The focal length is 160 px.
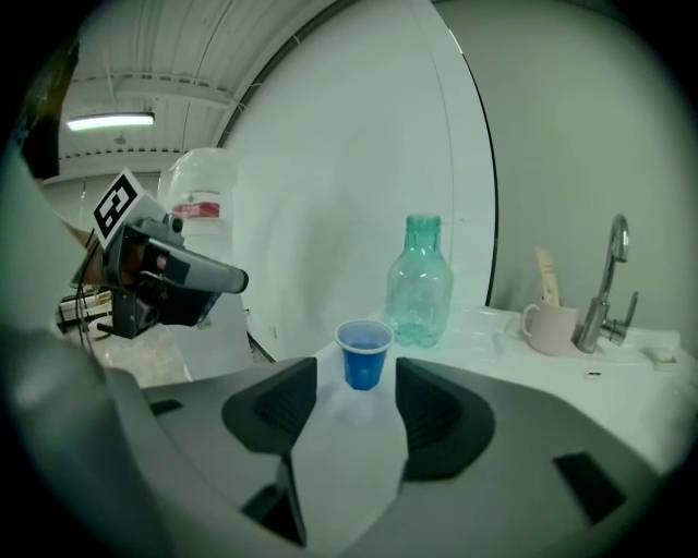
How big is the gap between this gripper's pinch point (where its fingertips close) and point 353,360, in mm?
83

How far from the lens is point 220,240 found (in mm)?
536

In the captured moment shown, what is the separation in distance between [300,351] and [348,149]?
95.9 centimetres

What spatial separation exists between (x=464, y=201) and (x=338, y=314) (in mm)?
531

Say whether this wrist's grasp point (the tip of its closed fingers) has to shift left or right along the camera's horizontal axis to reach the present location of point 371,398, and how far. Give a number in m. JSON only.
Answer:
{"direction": "right", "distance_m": 0.031}

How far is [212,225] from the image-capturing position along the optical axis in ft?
1.598

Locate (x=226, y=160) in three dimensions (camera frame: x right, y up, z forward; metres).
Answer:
(-0.478, 0.442, 0.457)

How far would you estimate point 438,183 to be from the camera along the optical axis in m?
0.341

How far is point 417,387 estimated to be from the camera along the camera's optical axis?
0.225ft

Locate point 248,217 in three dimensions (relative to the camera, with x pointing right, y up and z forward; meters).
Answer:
(-0.786, 0.450, 1.086)

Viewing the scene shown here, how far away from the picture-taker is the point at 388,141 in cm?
39.3

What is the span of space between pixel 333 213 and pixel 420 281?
41.4 cm

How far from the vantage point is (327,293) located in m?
0.633

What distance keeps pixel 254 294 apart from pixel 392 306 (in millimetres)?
1173

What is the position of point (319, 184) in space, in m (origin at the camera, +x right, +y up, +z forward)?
(-0.128, 0.358, 0.585)

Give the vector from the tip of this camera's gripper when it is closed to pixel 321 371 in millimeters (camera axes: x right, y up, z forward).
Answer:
(-36, -78, 101)

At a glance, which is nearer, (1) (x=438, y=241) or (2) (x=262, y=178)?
(1) (x=438, y=241)

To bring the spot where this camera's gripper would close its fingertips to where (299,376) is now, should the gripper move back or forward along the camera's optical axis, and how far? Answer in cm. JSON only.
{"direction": "back", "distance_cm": 3.0}

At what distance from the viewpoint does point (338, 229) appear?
55.4 centimetres

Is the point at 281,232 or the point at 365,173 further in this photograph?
the point at 281,232

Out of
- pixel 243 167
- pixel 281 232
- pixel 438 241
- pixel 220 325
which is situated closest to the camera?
pixel 438 241

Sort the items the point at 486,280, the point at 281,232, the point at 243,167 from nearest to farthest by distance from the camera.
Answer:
the point at 486,280 < the point at 281,232 < the point at 243,167

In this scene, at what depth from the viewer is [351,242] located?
1.734 ft

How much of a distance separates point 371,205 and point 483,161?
0.315m

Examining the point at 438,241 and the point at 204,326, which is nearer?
the point at 438,241

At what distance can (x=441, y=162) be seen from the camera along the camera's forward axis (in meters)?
0.326

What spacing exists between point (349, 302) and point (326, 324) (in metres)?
0.173
